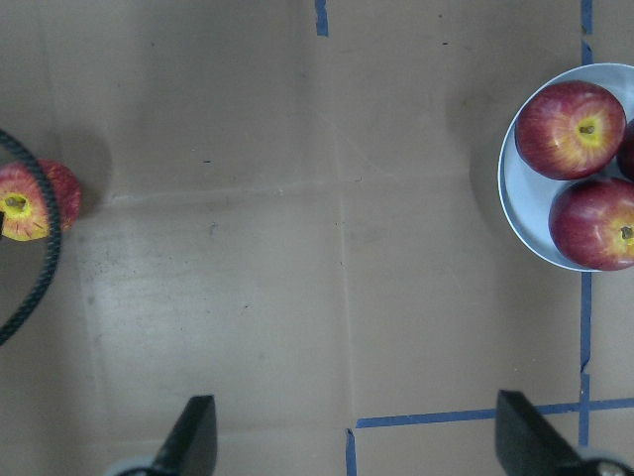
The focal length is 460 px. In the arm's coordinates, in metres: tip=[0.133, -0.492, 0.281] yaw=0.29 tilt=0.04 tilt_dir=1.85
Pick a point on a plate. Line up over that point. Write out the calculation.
Plate: at (527, 193)
Where the gripper would land: (332, 276)
Gap right in the image ~ 0.180 m
Gap up in the image ~ 0.074 m
Image right, in the arm's axes = (cos(yaw), sin(yaw)) = (cos(0.29), sin(0.29)) = (0.958, 0.286)
Image up, in the arm's axes = (-sin(yaw), cos(yaw)) = (-0.286, 0.958)
Move = gap right * image right + gap up * image up = 0.180 * (0.958, 0.286) + 0.074 * (-0.286, 0.958) = (0.151, 0.122) m
New position = tip + move = (0.133, -0.492) + (0.151, 0.122) = (0.284, -0.370) m
Distance to move = sqrt(0.151**2 + 0.122**2) = 0.194 m
Lined up already (within 0.02 m)? 0.194 >= 0.02, so no
